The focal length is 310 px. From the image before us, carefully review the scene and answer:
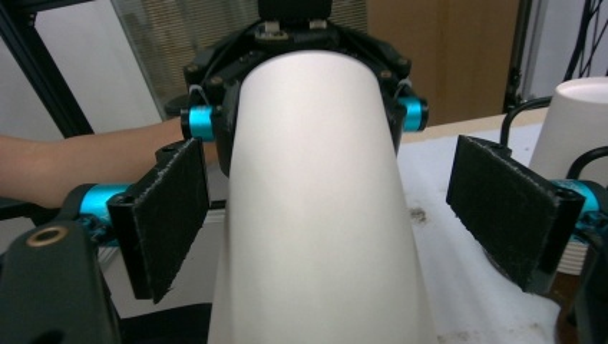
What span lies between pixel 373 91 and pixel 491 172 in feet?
0.156

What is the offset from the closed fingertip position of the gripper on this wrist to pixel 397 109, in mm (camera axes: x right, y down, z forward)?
(31, -32, 18)

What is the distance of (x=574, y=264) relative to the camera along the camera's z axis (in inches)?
9.31

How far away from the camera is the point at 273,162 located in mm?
91

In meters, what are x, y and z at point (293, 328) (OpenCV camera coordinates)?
(-0.002, 0.036, 0.072)

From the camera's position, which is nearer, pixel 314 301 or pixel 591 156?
pixel 314 301

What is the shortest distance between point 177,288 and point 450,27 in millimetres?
1957

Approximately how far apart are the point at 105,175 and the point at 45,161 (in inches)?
2.69

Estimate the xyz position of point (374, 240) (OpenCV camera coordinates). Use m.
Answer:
(0.019, 0.018, 0.082)

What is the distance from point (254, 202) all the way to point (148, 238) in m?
0.029

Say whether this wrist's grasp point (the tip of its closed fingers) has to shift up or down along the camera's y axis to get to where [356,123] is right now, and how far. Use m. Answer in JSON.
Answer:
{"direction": "up", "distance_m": 0.021}

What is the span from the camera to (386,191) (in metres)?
0.091

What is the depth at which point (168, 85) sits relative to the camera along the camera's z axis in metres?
2.342

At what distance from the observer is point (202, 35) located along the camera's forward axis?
214.8cm

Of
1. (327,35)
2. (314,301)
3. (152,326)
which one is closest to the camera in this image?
(314,301)

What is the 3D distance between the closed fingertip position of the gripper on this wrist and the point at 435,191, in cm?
31.0

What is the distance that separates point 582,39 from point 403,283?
4.576 feet

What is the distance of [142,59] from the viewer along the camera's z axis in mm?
2236

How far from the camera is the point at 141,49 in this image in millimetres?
2198

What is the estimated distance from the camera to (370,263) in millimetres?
79

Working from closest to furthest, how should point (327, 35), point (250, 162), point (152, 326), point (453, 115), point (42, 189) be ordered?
point (250, 162)
point (327, 35)
point (42, 189)
point (152, 326)
point (453, 115)

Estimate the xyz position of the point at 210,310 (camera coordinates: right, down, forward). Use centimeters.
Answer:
(-15.3, 22.8, 50.9)

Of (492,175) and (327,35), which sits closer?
(492,175)

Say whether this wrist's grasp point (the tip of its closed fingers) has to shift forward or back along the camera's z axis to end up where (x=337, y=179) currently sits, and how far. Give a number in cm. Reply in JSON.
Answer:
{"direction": "back", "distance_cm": 2.5}

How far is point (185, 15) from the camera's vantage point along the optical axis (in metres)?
2.064

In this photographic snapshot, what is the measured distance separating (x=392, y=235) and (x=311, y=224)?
0.023 meters
